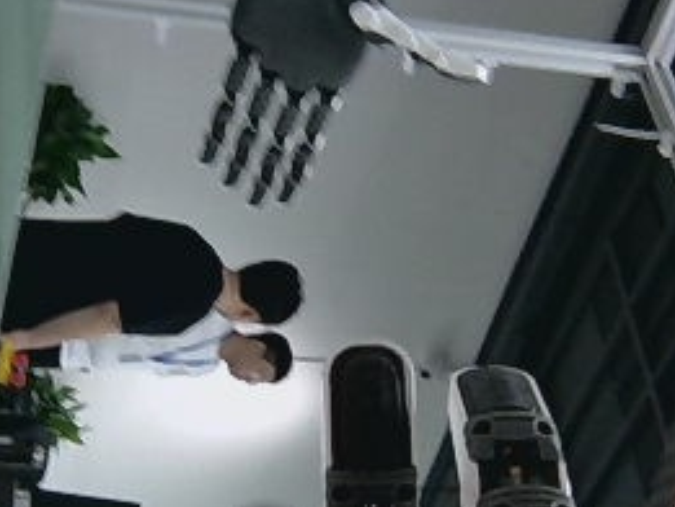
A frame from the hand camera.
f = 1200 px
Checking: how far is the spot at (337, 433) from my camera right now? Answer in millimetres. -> 235 mm.
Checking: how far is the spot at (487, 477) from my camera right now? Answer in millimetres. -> 201 mm.
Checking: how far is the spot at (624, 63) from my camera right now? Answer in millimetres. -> 1523 mm.
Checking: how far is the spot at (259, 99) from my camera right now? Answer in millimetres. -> 926 mm.
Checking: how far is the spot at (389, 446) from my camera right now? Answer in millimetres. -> 232 mm.
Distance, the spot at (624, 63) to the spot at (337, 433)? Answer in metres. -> 1.362 m.
